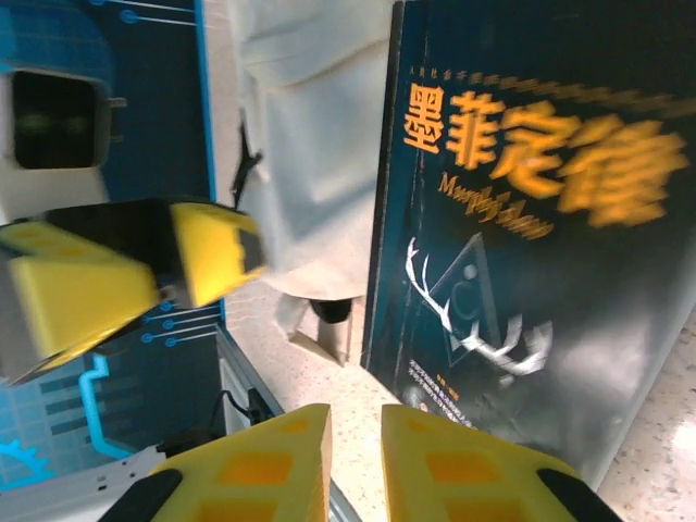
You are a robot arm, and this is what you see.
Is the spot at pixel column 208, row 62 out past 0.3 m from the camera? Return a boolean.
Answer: true
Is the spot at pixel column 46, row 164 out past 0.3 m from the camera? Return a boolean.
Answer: false
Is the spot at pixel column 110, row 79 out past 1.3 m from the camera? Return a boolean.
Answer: false
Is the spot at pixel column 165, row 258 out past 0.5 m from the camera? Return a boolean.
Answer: false
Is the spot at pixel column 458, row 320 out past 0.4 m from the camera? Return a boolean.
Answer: false
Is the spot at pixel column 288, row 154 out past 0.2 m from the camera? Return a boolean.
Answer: true
